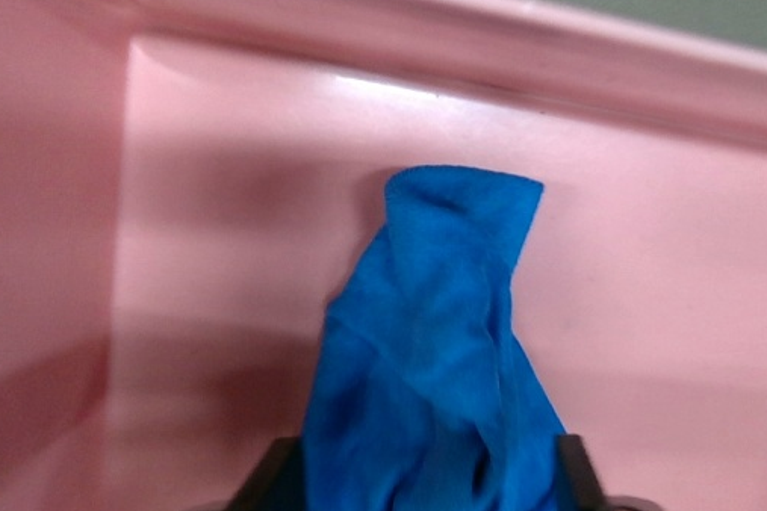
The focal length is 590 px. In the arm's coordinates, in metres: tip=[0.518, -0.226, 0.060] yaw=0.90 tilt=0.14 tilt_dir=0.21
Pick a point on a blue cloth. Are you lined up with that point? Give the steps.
Blue cloth: pixel (430, 421)
Spot straight below the gripper: (424, 421)
Error right in the image: about 0.002 m
Error up in the image: about -0.001 m
Image right, in the arm's axes = (cos(yaw), sin(yaw)) = (cos(0.90), sin(0.90)) = (0.622, 0.783)
Image up, in the arm's axes = (-sin(yaw), cos(yaw)) = (-0.783, 0.622)
Move = error right * image right + error up * image up = 0.002 * (0.622, 0.783) + (-0.001) * (-0.783, 0.622) = (0.002, 0.001) m
Goal = tip + move = (0.518, -0.226) + (0.002, 0.001) = (0.520, -0.225) m
Length of the move = sqrt(0.002^2 + 0.001^2) = 0.002 m
Lined up (within 0.02 m)? 0.002 < 0.02, so yes
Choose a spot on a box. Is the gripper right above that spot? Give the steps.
Box: pixel (206, 99)
Spot straight below the gripper: (424, 421)
Error right in the image: about -0.069 m
Error up in the image: about 0.101 m
Image right, in the arm's axes = (cos(yaw), sin(yaw)) = (cos(0.90), sin(0.90)) = (0.622, 0.783)
Image up, in the arm's axes = (-sin(yaw), cos(yaw)) = (-0.783, 0.622)
Move = error right * image right + error up * image up = -0.069 * (0.622, 0.783) + 0.101 * (-0.783, 0.622) = (-0.122, 0.009) m
Goal = tip + move = (0.518, -0.226) + (-0.122, 0.009) = (0.396, -0.217) m
Length of the move = sqrt((-0.122)^2 + 0.009^2) = 0.122 m
Lined up (within 0.02 m)? 0.122 >= 0.02, so no
